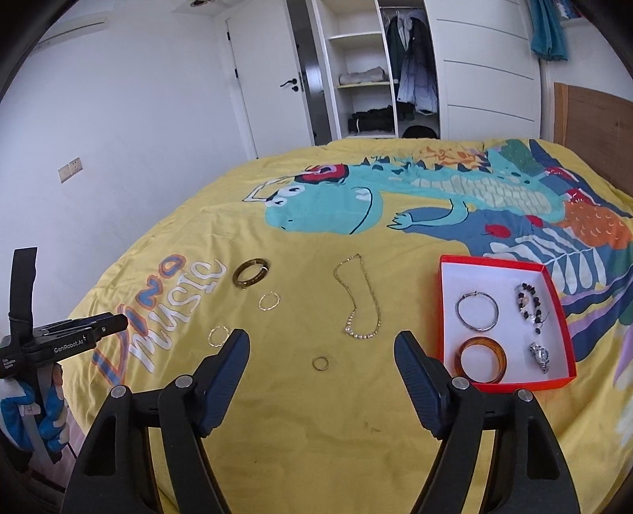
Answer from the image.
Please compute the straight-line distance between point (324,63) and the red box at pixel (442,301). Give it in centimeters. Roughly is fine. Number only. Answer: 156
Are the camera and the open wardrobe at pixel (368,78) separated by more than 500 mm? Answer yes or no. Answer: yes
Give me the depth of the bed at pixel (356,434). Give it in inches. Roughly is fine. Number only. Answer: 9
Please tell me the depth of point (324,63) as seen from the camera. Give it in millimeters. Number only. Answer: 1113
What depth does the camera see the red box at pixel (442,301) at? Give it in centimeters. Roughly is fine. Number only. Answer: 29
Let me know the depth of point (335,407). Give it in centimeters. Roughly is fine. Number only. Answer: 25
